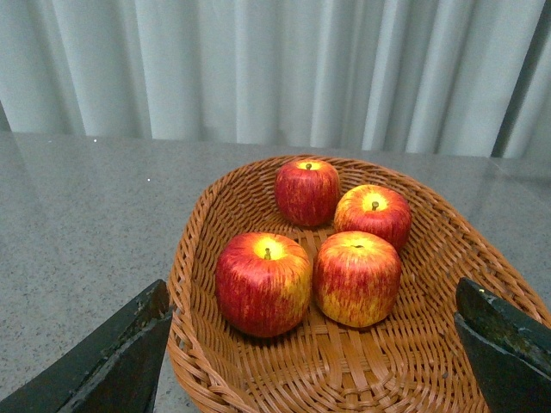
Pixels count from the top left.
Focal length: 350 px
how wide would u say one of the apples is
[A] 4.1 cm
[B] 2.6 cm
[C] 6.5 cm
C
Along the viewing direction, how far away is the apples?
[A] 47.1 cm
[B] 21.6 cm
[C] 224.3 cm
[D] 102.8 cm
B
